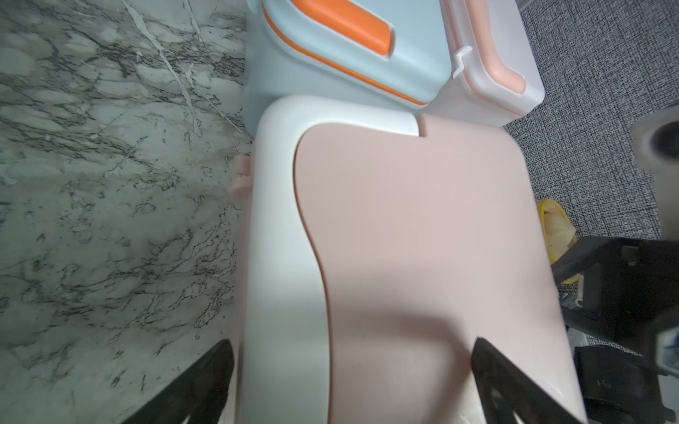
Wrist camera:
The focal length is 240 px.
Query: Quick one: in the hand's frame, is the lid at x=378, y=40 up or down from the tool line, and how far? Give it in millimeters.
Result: 114mm up
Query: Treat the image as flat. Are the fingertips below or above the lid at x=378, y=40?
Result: below
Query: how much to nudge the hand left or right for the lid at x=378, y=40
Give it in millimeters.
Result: 21mm to the right
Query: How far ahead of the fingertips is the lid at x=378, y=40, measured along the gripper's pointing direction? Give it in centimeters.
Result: 12.7cm
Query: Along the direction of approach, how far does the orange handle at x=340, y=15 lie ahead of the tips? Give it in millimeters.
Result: 116mm
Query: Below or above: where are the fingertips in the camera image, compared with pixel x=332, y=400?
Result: above
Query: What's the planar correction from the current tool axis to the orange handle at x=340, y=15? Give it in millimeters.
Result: 4mm to the left; 125mm up
